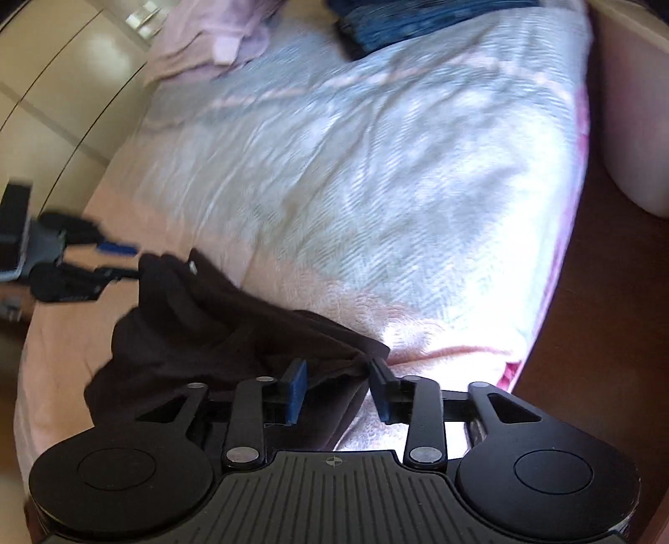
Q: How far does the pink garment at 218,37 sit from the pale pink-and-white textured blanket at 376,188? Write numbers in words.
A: Twenty-eight inches
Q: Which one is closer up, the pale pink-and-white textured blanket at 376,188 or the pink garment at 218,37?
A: The pale pink-and-white textured blanket
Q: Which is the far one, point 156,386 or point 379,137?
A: Point 379,137
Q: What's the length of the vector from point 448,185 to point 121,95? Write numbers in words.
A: Eighty-three inches
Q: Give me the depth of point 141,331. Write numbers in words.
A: Eleven inches
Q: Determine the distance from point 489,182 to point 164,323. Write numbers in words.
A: Thirteen inches
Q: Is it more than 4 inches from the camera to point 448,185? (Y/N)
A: Y
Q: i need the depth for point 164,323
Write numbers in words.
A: Eleven inches
